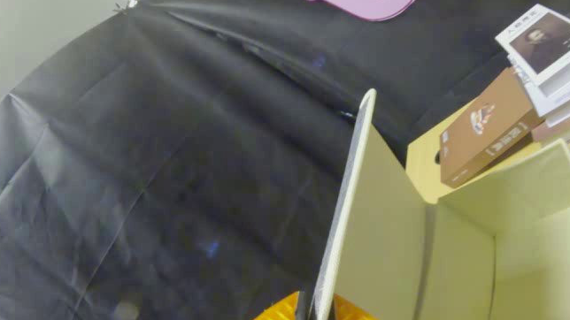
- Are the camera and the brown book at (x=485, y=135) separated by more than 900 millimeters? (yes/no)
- No
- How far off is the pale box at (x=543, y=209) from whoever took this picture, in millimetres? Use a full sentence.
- Looking through the camera, the pale box at (x=543, y=209) is about 286 millimeters away.
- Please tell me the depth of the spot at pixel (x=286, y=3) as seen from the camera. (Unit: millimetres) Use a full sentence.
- From where the picture was taken, the spot at pixel (x=286, y=3) is about 855 millimeters away.
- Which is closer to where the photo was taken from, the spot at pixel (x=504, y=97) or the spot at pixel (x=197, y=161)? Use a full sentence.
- Out of the spot at pixel (x=504, y=97) and the spot at pixel (x=197, y=161), closest to the camera is the spot at pixel (x=504, y=97).
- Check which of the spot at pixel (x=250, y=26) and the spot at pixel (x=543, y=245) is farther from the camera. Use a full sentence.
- Between the spot at pixel (x=250, y=26) and the spot at pixel (x=543, y=245), the one lying at greater depth is the spot at pixel (x=250, y=26).
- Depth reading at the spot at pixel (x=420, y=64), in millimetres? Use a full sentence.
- The z-distance from the camera to the spot at pixel (x=420, y=64) is 832 millimeters.
